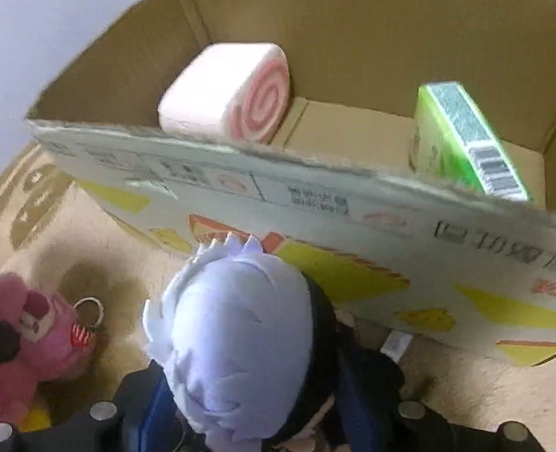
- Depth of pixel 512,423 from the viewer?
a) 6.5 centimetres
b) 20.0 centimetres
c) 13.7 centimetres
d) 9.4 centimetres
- a
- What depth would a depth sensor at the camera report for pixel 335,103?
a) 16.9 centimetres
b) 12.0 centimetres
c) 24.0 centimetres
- c
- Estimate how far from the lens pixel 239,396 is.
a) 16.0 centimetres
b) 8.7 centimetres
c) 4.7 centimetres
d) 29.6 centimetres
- b
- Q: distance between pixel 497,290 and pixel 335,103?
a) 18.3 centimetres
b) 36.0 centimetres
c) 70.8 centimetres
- a
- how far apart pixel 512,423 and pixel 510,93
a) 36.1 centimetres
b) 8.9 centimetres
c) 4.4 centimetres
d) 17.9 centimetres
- d
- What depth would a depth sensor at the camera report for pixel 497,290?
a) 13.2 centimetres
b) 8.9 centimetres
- b
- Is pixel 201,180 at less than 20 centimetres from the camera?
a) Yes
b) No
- a
